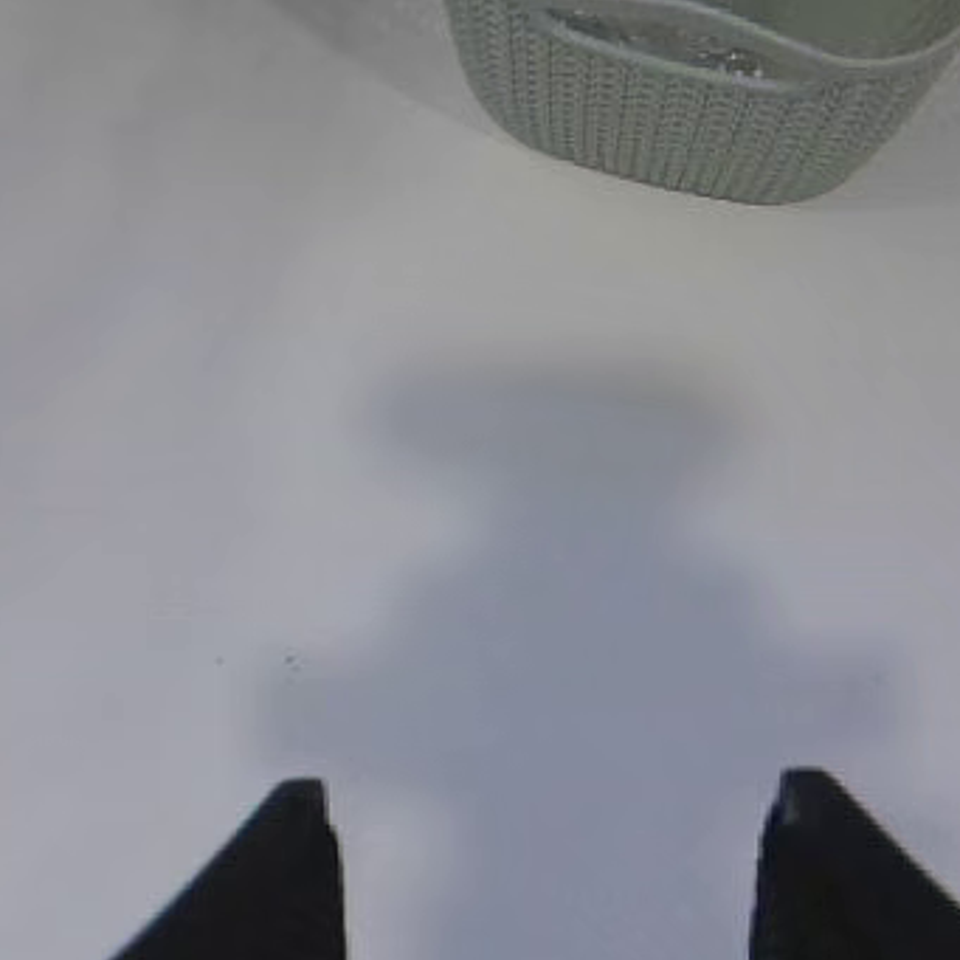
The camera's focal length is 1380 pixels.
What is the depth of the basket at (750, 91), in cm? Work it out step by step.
True span ≈ 13.7 cm
Edges: (460, 53), (950, 53)
Span in pixels = 950 - 460 = 490 px
Distance from the camera = focal length * true span / span in pixels = 1380 * 13.7 / 490 = 38.6 cm
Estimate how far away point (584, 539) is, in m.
0.391
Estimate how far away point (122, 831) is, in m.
0.359
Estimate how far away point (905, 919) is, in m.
0.092
